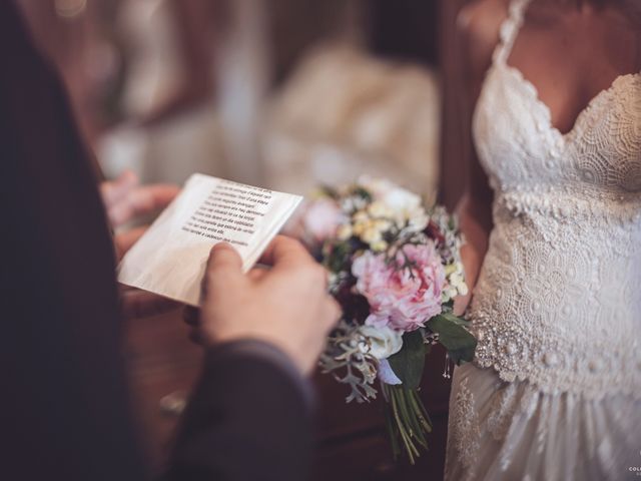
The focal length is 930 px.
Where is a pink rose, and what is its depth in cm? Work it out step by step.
Pixel: (401, 286)
Endpoints: (362, 294), (445, 278)
Span in pixels = √((445 − 362)² + (294 − 278)²) = 85 px
Actual span ≈ 9.5 cm
Depth = focal length × actual span ÷ span in pixels = 930 × 9.5 ÷ 85 = 103.9 cm
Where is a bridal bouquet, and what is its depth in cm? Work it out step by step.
Pixel: (389, 296)
Endpoints: (371, 179), (413, 462)
Span in pixels = √((413 − 371)² + (462 − 179)²) = 286 px
Actual span ≈ 33.1 cm
Depth = focal length × actual span ÷ span in pixels = 930 × 33.1 ÷ 286 = 107.6 cm
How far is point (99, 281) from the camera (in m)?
0.756
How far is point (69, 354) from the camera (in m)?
0.730
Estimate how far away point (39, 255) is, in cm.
72.1
